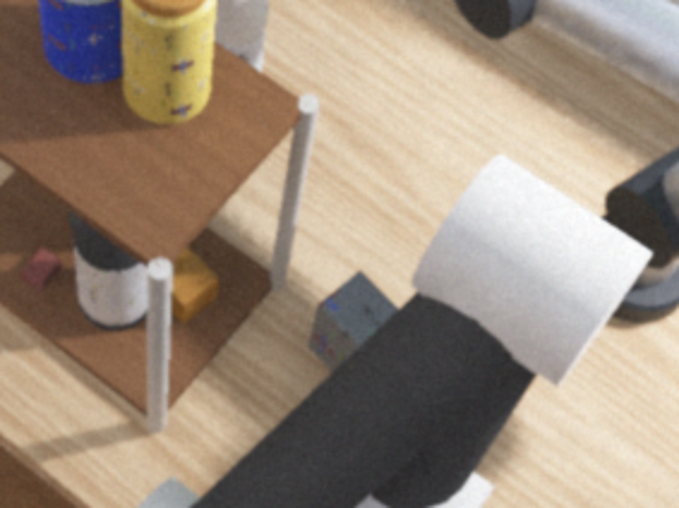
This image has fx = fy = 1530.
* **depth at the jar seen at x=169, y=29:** 1.00 meters.
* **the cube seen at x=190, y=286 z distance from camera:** 1.35 meters.
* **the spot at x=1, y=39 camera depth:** 1.14 meters.
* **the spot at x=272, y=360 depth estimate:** 1.39 meters.
